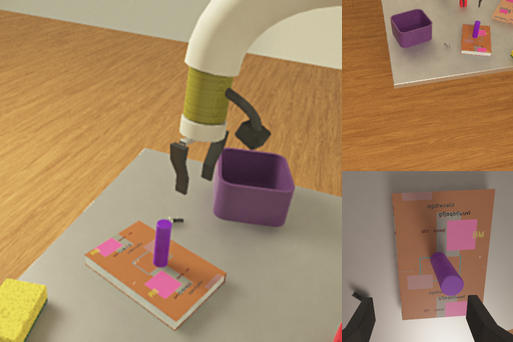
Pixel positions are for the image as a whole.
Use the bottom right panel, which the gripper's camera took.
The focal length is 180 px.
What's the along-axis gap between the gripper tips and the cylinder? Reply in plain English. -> 3.0in along the approach axis.
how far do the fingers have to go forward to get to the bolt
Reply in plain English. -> The bolt is 6.2in ahead.
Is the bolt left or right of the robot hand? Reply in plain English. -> It's left for the bolt.
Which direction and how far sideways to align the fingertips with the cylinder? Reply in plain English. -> Looks like 1.2in right.
